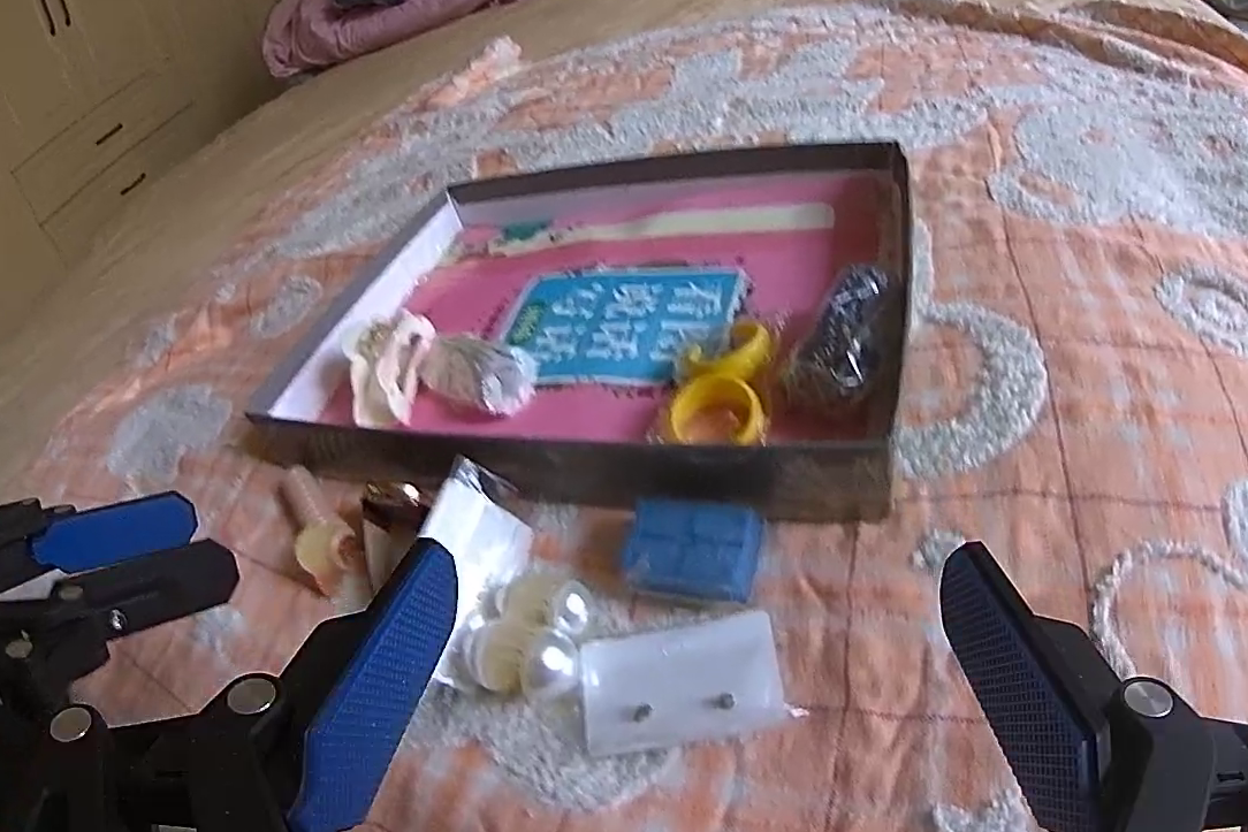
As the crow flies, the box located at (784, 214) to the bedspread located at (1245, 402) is 26.3 cm.
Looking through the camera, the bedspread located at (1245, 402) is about 21.8 cm away.
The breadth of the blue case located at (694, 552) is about 4.4 cm.
